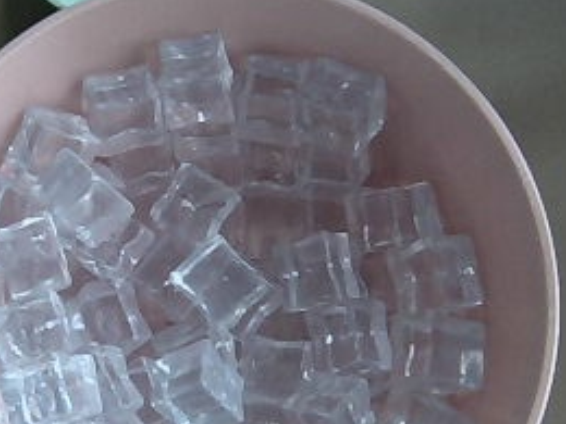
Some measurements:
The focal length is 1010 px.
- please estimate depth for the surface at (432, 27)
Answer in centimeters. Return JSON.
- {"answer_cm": 40.5}
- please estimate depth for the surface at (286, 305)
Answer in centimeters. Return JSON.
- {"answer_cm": 33.9}
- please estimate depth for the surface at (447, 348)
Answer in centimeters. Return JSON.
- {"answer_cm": 31.7}
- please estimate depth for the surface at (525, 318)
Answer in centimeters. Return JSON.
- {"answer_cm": 29.2}
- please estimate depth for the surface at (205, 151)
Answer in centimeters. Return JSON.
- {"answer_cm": 34.8}
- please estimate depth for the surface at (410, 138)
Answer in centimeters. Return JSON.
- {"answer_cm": 33.2}
